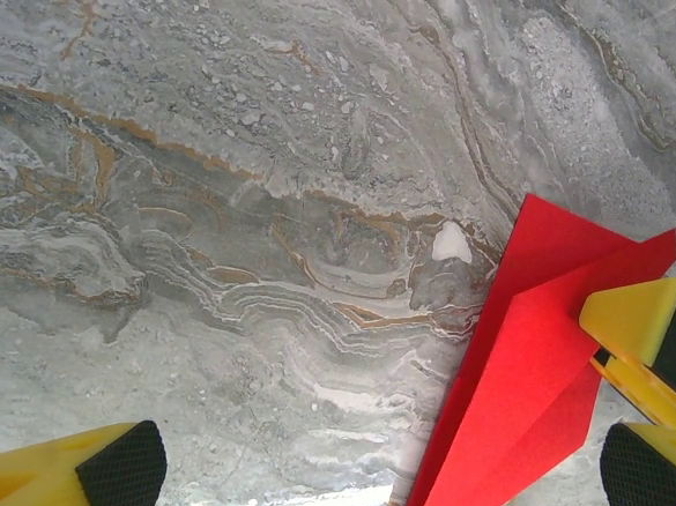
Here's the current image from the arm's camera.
the paper plane at (520, 393) separation from fingertips = 12.3 centimeters
